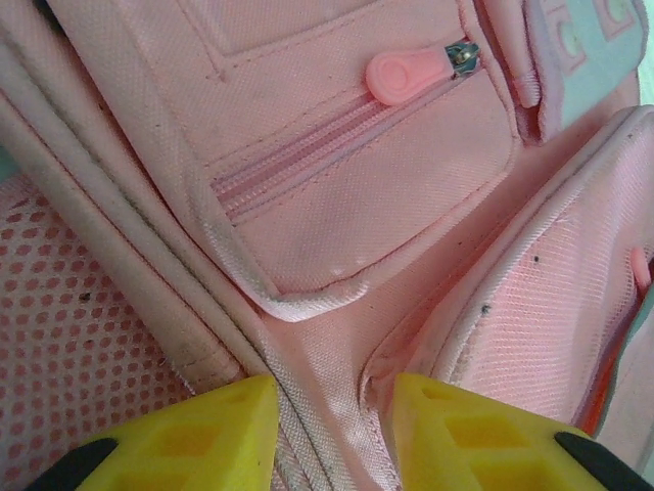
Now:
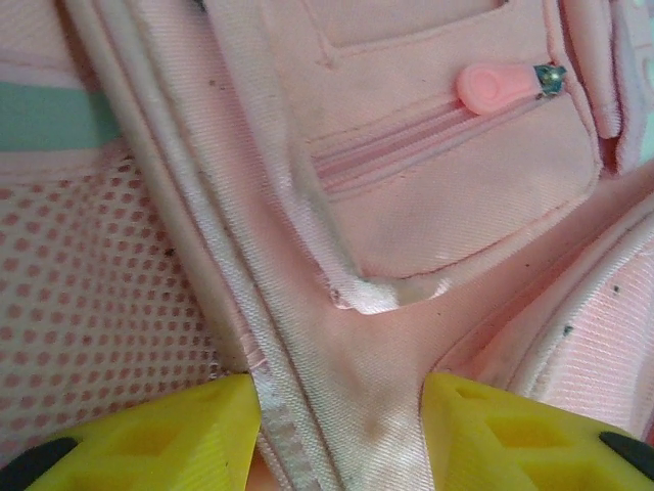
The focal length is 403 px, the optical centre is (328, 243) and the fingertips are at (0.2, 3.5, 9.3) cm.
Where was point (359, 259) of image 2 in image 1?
[272, 278]
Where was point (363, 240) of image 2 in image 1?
[275, 258]
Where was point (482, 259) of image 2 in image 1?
[402, 255]
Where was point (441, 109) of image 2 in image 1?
[353, 105]
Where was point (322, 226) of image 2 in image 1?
[228, 253]
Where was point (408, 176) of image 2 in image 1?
[321, 180]
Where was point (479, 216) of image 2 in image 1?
[396, 212]
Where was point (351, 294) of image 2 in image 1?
[271, 310]
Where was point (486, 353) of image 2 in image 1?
[418, 338]
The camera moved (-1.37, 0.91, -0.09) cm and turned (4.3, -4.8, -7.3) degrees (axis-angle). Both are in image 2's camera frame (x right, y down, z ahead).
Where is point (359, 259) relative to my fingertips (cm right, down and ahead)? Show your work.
In image 1: (272, 278)
Lens distortion: small
Without the rotation = (272, 278) rotated by (-4.3, 4.8, 7.3) degrees = (300, 303)
Shift in x = 300 - 359 = -59 px
Pixels from centre = 300 - 328 = -28 px
Depth = (focal length * move right - pixels from centre * move ahead) / shift = (403 * (-1.37) - (-28) * (-0.09)) / (-59) = (-552.11 - 2.52) / (-59) = -554.63 / (-59) = 9.4 cm
Right of the camera = (x - centre x) * depth / focal length = (359 - 328) * 9.4 / 403 = 0.7 cm
Down from the camera = (y - centre y) * depth / focal length = (259 - 243) * 9.4 / 403 = 0.4 cm
Offset = (right, down, depth) - fingertips = (0.7, 0.4, 9.4) - (0.2, 3.5, 9.3) = (0.5, -3.1, 0.1) cm
Between the fingers? no
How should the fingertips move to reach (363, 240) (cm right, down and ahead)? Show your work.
In image 1: (275, 258)
Lens distortion: small
Without the rotation = (275, 258) rotated by (-4.3, 4.8, 7.3) degrees = (305, 283)
Shift in x = 305 - 363 = -58 px
Pixels from centre = 305 - 328 = -23 px
Depth = (focal length * move right - pixels from centre * move ahead) / shift = (403 * (-1.37) - (-23) * (-0.09)) / (-58) = (-552.11 - 2.07) / (-58) = -554.18 / (-58) = 9.6 cm
Right of the camera = (x - centre x) * depth / focal length = (363 - 328) * 9.6 / 403 = 0.8 cm
Down from the camera = (y - centre y) * depth / focal length = (240 - 243) * 9.6 / 403 = -0.1 cm
Offset = (right, down, depth) - fingertips = (0.8, -0.1, 9.6) - (0.2, 3.5, 9.3) = (0.6, -3.6, 0.3) cm
Between the fingers? no
